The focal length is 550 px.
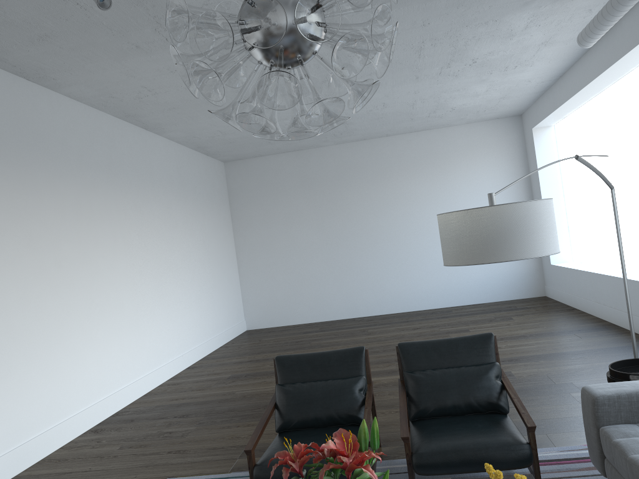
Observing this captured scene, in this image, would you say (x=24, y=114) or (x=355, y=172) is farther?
(x=355, y=172)

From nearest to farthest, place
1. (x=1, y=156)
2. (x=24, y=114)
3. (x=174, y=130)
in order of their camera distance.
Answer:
1. (x=1, y=156)
2. (x=24, y=114)
3. (x=174, y=130)

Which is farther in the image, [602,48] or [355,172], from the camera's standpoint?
[355,172]

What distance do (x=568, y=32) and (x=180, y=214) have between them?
545 centimetres

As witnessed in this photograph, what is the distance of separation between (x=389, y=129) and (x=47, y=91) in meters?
5.69

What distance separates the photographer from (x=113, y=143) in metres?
6.37

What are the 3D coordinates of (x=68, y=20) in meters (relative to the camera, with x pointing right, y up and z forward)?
(-1.77, 1.55, 3.91)

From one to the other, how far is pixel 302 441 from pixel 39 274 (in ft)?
9.64

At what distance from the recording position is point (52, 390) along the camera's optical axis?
4.72m

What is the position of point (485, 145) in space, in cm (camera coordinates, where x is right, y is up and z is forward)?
(297, 168, 987)

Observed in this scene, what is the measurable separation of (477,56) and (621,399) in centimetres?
440

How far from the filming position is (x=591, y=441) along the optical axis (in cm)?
270

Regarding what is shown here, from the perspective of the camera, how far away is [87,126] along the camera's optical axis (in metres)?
5.84

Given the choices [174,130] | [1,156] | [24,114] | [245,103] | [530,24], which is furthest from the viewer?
[174,130]

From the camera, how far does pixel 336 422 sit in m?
3.42

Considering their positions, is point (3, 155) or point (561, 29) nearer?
point (3, 155)

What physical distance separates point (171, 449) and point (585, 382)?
3.37 m

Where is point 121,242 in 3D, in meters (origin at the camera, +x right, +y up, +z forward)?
(-2.23, -0.04, 6.23)

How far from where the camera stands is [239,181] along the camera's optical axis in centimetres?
1051

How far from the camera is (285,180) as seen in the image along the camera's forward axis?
10.4 metres

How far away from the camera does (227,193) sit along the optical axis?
10508 millimetres

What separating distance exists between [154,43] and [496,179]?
7.01m

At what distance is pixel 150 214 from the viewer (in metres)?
7.06
